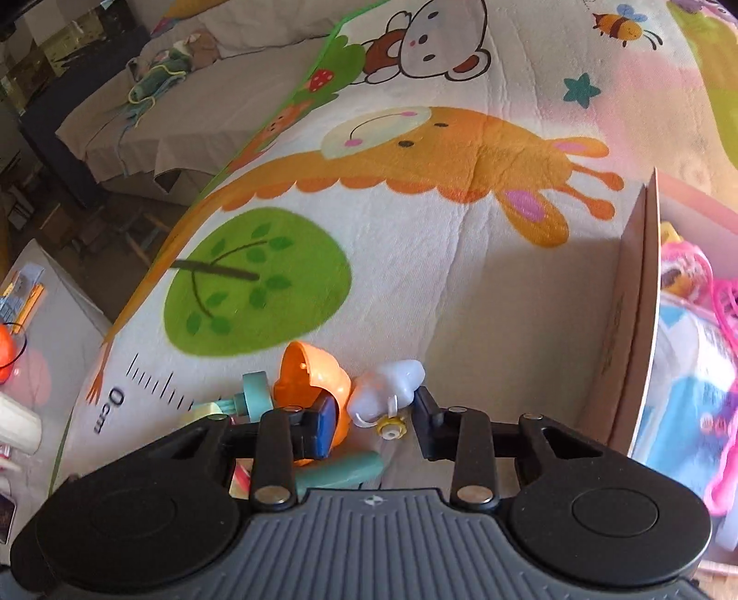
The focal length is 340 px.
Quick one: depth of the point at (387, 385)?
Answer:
4.9 inches
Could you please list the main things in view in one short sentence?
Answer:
In view are a black gripper, small colourful plastic toys, a mat printed with cartoon animals, an open box of items and a covered sofa.
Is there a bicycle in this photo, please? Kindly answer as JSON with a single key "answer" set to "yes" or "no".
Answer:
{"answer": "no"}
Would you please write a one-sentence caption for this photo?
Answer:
A black gripper reaches towards colourful plastic toys on a cheerful giraffe-print mat.
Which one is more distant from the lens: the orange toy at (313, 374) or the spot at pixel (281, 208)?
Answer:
the spot at pixel (281, 208)
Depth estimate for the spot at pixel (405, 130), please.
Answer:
12.3 inches
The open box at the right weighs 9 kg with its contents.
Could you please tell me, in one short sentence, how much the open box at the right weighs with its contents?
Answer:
The open box weighs 9 kg with its contents.
